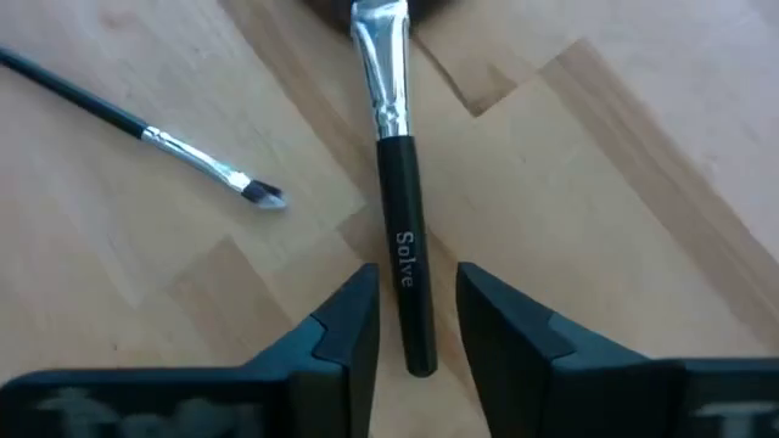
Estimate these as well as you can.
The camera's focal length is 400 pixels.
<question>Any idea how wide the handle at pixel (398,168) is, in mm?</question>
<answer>10mm</answer>
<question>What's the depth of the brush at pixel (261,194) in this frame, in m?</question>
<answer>0.124m</answer>
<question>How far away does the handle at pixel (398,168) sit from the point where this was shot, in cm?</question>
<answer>11.2cm</answer>
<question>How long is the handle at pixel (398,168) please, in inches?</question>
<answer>2.7in</answer>
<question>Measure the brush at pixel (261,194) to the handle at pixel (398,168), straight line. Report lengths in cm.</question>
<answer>4.5cm</answer>
